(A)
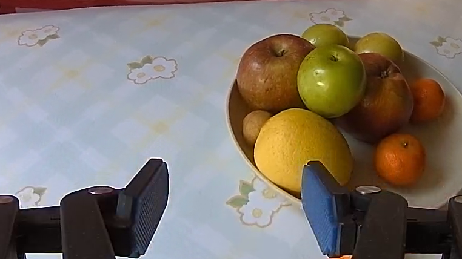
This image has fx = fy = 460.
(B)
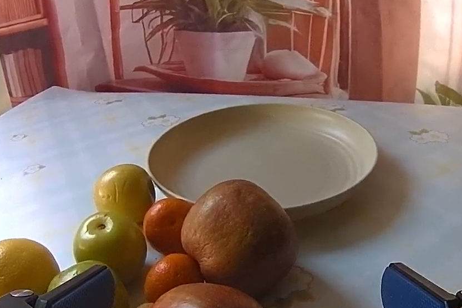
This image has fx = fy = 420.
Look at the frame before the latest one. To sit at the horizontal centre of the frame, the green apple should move left.
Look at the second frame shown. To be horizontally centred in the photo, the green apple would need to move right.
